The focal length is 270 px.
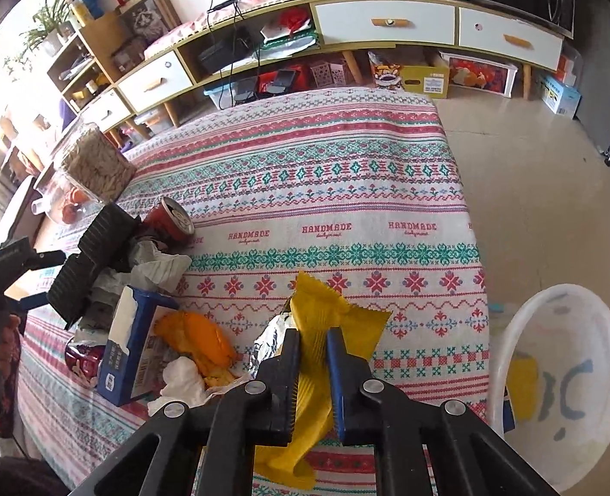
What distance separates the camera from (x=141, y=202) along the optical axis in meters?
0.309

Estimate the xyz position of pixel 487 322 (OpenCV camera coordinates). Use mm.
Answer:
(129, 51, 150)

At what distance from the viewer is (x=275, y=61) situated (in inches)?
33.12

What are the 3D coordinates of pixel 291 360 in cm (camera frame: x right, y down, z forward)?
(-0.5, 4.1, 9.0)

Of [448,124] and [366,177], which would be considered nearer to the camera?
[366,177]

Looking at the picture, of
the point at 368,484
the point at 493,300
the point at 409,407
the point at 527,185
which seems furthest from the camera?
the point at 527,185

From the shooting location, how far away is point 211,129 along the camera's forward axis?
34.8cm

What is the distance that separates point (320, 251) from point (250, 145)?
0.578ft

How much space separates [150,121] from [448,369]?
1.484 meters

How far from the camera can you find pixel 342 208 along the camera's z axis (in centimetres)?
21.9

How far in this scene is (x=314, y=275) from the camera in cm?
19.6

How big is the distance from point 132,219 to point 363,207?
187mm

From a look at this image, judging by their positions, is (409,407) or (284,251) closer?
(409,407)

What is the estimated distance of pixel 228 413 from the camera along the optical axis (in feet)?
0.199

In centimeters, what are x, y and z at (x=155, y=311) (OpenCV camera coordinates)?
(-10.9, 4.4, 16.8)

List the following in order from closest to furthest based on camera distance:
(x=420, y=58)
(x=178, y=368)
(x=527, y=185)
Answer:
(x=178, y=368) → (x=527, y=185) → (x=420, y=58)

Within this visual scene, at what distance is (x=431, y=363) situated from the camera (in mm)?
147

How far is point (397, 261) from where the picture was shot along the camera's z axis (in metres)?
0.186

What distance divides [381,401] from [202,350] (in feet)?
0.480

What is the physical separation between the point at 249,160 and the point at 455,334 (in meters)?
0.264

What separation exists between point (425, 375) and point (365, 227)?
0.118 m

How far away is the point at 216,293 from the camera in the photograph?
0.210 meters
